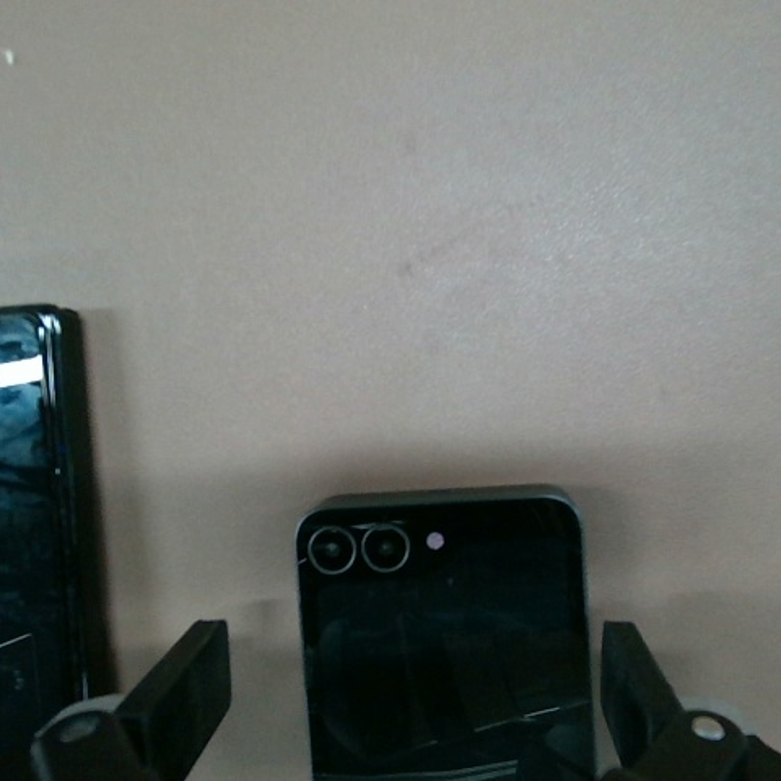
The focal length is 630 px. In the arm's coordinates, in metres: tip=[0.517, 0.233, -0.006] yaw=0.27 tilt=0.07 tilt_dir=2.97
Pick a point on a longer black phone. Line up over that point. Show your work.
Longer black phone: at (4, 505)
Where the gripper would land: (416, 636)
Error right in the image ≈ -0.104 m
Error up in the image ≈ 0.037 m
Image right, in the arm's axes = (cos(yaw), sin(yaw)) = (cos(0.27), sin(0.27)) = (0.964, 0.267)
Image up, in the arm's axes = (-sin(yaw), cos(yaw)) = (-0.267, 0.964)
Move = error right × image right + error up × image up = -0.104 × (0.964, 0.267) + 0.037 × (-0.267, 0.964) = (-0.110, 0.008) m
Goal = tip + move = (0.517, 0.233) + (-0.110, 0.008) = (0.407, 0.241) m
Length of the move = √((-0.110)² + 0.008²) = 0.110 m
Lined up before moving (within 0.02 m)? 0.110 ≥ 0.02, so no
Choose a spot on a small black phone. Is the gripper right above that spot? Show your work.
Small black phone: at (443, 633)
Where the gripper would land: (416, 636)
Error right in the image ≈ 0.008 m
Error up in the image ≈ 0.006 m
Image right, in the arm's axes = (cos(yaw), sin(yaw)) = (cos(0.27), sin(0.27)) = (0.964, 0.267)
Image up, in the arm's axes = (-sin(yaw), cos(yaw)) = (-0.267, 0.964)
Move = error right × image right + error up × image up = 0.008 × (0.964, 0.267) + 0.006 × (-0.267, 0.964) = (0.006, 0.008) m
Goal = tip + move = (0.517, 0.233) + (0.006, 0.008) = (0.523, 0.241) m
Length of the move = √(0.006² + 0.008²) = 0.010 m
Lined up (within 0.02 m)? 0.010 < 0.02, so yes
